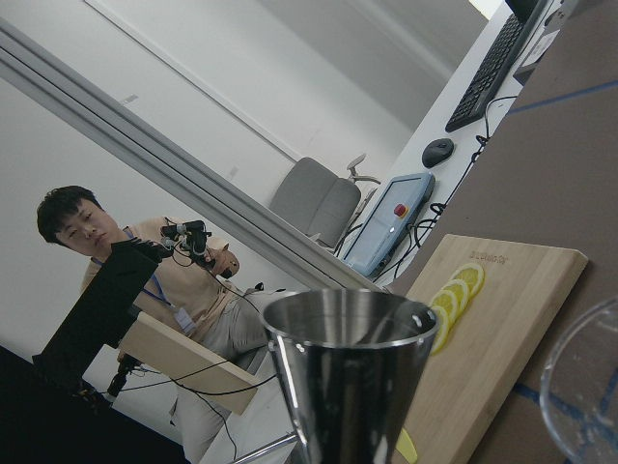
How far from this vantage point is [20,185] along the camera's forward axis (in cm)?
229.9

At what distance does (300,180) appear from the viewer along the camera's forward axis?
8.363 ft

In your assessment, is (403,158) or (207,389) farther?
(403,158)

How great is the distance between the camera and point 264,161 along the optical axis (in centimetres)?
262.8

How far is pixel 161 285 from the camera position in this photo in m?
1.715

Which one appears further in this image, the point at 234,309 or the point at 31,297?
the point at 31,297

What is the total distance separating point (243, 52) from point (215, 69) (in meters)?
0.192

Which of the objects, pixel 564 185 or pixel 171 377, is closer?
pixel 564 185

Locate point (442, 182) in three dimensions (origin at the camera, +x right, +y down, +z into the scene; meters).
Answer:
(0.317, -0.125, 1.070)

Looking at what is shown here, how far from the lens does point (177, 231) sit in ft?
4.238

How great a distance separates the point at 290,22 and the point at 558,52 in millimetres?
2201

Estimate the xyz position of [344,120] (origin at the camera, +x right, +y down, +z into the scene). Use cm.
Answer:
(21.3, -70.2, 276.0)

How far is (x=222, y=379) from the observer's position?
127.3cm

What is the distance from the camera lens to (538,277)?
44.8cm

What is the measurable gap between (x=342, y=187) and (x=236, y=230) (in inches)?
77.43

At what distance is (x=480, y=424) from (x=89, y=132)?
1.875ft

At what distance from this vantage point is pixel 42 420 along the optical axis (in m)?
2.247

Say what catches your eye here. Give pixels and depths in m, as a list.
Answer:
- operator (82, 226): 1.662 m
